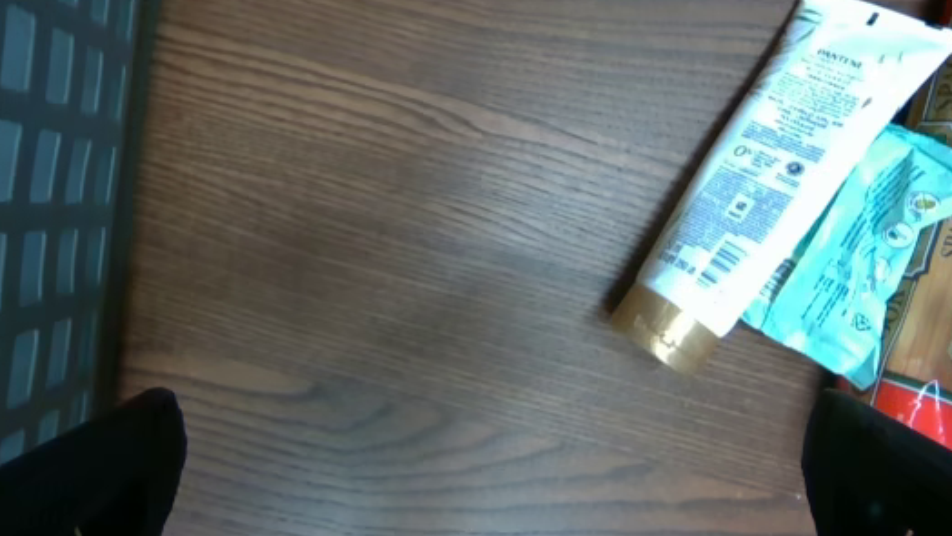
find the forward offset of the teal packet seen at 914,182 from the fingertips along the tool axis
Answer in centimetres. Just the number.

18.6

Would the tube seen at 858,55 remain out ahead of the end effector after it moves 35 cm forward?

no

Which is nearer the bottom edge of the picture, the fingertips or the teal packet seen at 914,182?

the fingertips

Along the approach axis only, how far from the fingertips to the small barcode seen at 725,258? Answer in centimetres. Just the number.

16.4

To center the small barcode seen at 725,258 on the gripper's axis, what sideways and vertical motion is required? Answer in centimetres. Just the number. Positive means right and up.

[+11.2, -6.6]

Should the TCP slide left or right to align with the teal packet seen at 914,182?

right

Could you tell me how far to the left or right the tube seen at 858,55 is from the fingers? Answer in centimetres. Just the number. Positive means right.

+18.4

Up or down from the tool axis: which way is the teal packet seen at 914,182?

down

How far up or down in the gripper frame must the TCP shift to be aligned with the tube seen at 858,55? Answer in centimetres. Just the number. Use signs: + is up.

+1.6

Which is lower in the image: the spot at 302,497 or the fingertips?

the spot at 302,497

